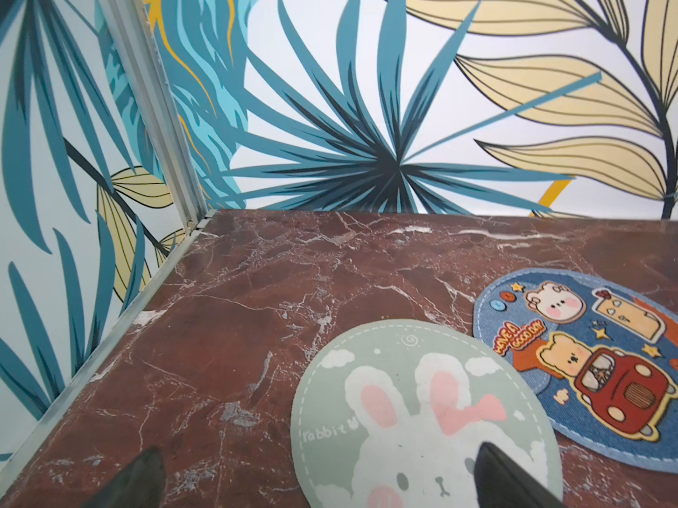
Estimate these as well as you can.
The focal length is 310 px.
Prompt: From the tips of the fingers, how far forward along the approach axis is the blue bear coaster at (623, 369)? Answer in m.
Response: roughly 0.125 m

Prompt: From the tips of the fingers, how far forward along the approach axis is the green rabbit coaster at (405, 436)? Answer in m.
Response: roughly 0.086 m

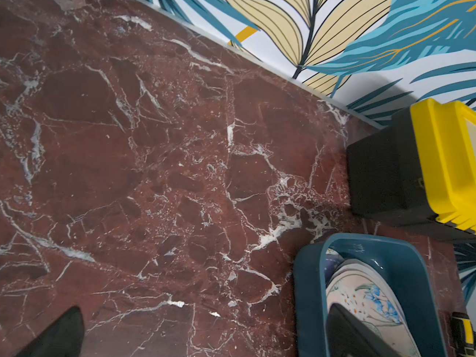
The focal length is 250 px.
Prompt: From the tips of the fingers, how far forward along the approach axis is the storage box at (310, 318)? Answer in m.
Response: roughly 0.144 m

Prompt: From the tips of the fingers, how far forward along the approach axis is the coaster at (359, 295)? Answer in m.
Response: roughly 0.199 m

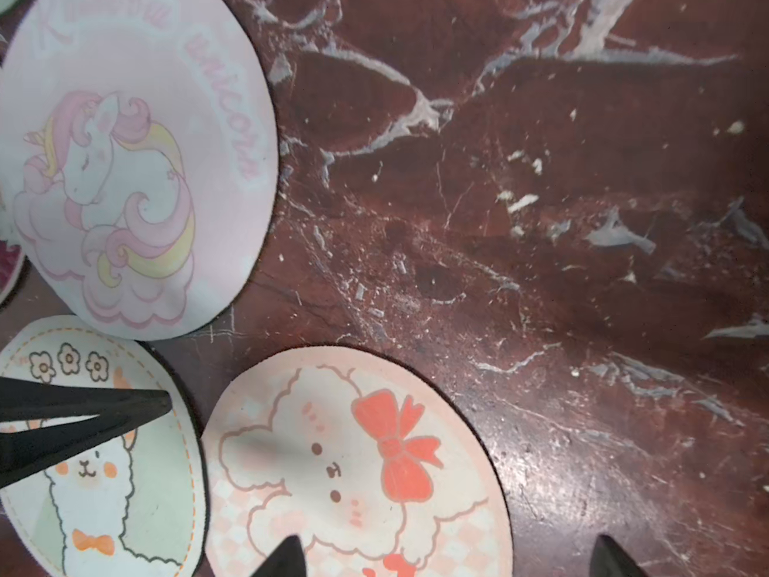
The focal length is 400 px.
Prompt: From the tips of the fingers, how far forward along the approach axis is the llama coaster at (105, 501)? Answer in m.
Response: roughly 0.110 m

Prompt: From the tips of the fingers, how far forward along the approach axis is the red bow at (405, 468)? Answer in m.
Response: roughly 0.080 m

